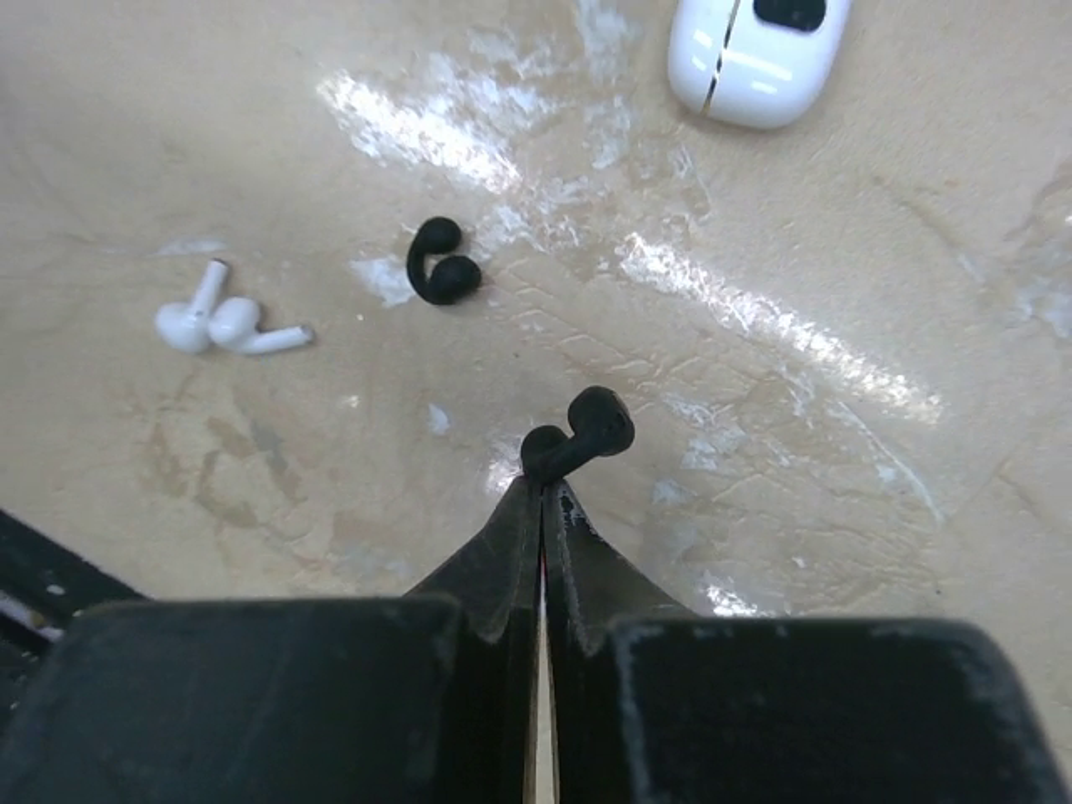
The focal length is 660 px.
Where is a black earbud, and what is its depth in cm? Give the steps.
Position in the image: (456, 275)
Edge pixels: (421, 227), (457, 300)
Size in pixels = sqrt((457 - 421)^2 + (300 - 227)^2) = 81 px
Actual size: about 2.5 cm
Distance = focal length * actual size / size in pixels = 660 * 2.5 / 81 = 20.4 cm
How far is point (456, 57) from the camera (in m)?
0.204
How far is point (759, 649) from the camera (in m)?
0.032
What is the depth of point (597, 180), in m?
0.202
